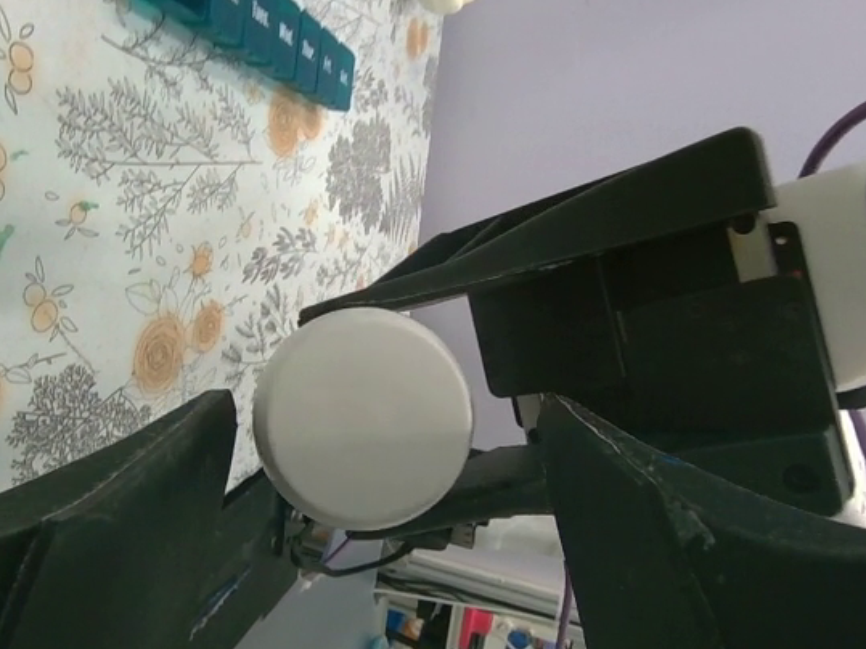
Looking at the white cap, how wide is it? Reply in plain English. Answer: 4.2 cm
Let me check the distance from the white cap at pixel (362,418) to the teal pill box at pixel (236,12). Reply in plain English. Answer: Around 23.9 cm, point to point.
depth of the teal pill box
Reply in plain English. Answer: About 28.4 cm from the camera.
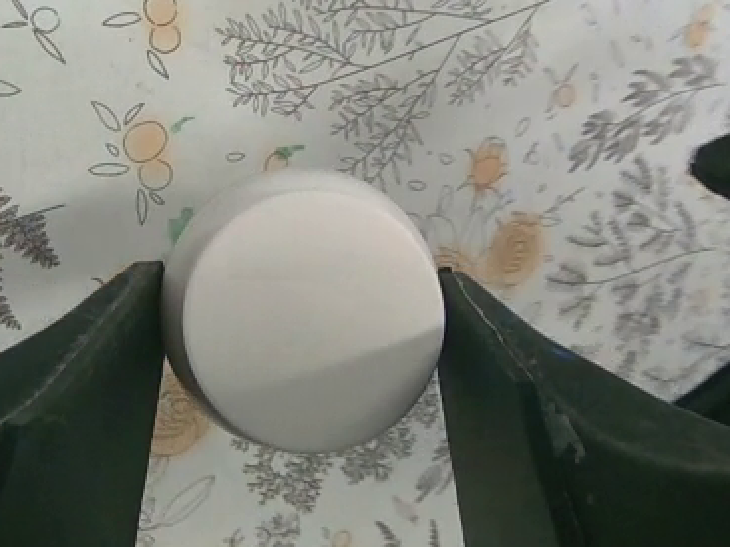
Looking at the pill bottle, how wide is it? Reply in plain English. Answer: 4.4 cm
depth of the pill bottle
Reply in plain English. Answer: About 11.7 cm from the camera.
